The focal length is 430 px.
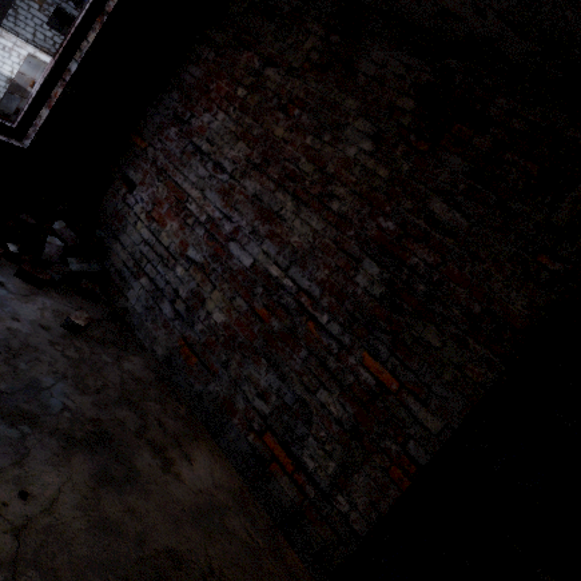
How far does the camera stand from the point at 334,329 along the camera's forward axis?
284 cm

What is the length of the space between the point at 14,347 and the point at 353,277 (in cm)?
215

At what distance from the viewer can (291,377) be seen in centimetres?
297

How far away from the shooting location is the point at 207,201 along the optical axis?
11.6 ft

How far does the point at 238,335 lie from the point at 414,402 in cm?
135

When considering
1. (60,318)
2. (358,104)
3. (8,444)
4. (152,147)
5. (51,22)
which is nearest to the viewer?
(8,444)

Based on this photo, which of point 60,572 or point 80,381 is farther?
point 80,381

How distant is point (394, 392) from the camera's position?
2602 mm

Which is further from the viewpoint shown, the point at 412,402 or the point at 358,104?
the point at 358,104

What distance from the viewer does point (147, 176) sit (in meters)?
3.95

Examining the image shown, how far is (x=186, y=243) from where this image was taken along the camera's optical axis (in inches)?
142

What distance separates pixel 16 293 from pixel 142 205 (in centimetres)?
120

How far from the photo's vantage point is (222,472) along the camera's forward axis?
304 cm

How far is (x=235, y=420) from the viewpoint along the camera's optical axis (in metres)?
3.17

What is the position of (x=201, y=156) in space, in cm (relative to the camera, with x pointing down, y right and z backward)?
(-116, -75, -364)

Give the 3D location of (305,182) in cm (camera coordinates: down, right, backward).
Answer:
(-80, 12, -308)

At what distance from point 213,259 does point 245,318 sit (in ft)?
1.88

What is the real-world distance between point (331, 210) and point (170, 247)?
151 centimetres

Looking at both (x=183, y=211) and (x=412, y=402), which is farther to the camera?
(x=183, y=211)

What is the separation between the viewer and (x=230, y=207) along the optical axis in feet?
11.2

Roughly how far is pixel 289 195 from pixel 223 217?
2.00 feet

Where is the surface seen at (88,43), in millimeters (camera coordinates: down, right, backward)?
(-2020, -1628, -3444)

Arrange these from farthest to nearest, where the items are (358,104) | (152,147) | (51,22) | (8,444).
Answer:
(51,22) → (152,147) → (358,104) → (8,444)
